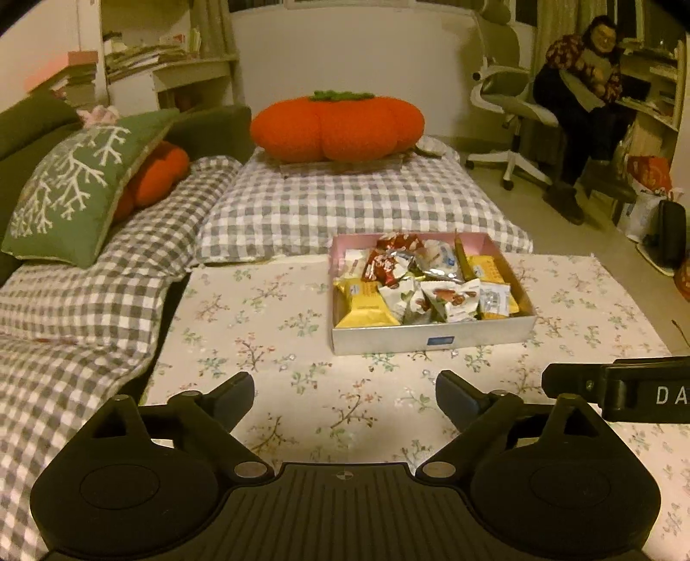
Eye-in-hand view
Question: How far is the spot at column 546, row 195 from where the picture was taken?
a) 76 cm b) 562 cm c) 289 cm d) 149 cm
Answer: d

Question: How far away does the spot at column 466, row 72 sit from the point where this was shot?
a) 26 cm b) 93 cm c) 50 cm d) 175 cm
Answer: d

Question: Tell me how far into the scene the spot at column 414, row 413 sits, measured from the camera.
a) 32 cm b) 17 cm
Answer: a

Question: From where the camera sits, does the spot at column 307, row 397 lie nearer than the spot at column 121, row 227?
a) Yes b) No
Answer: a

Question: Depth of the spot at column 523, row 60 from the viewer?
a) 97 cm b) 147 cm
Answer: b

